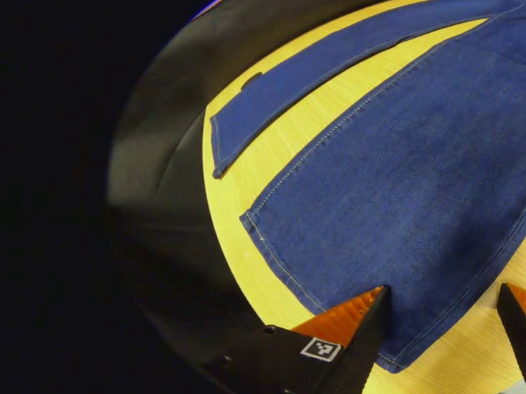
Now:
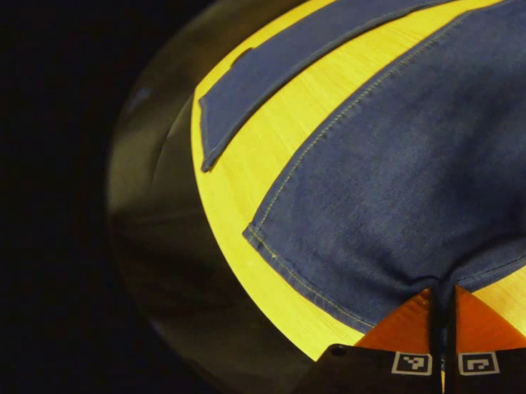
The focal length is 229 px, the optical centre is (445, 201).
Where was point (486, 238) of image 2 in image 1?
[456, 217]
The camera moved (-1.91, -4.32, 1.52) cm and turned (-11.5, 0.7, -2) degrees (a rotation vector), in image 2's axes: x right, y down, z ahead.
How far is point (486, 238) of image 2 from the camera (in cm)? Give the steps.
In image 1: (456, 217)
Lens distortion: too large to triangulate
Estimated depth ≈ 13.6 cm
